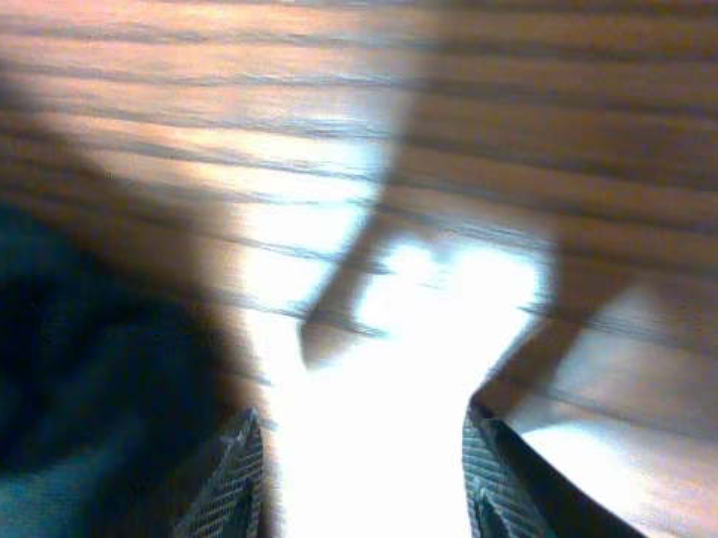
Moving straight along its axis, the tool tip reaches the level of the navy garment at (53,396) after 1.0cm.
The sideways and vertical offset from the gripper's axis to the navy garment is 6.6cm to the left and 0.2cm up.
